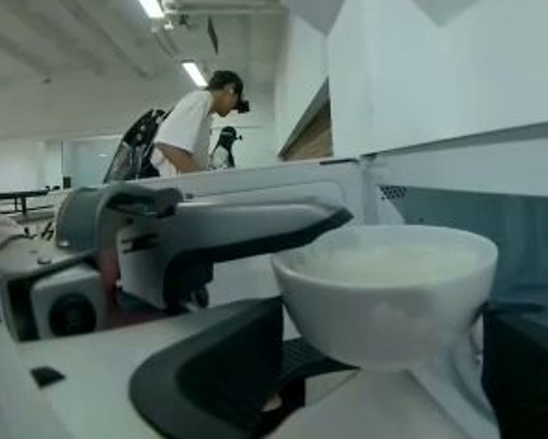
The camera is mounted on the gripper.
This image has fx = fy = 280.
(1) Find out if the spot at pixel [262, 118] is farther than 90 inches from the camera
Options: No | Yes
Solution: Yes
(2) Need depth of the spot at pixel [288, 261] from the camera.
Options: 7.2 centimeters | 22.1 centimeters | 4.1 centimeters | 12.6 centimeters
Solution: 12.6 centimeters
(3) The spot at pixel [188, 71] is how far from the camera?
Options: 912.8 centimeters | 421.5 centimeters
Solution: 421.5 centimeters
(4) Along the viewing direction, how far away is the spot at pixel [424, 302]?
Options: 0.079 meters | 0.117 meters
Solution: 0.079 meters
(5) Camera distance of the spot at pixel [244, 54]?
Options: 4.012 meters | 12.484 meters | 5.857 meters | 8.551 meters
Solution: 4.012 meters
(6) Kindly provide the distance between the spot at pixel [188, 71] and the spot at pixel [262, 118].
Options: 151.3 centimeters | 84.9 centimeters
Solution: 151.3 centimeters
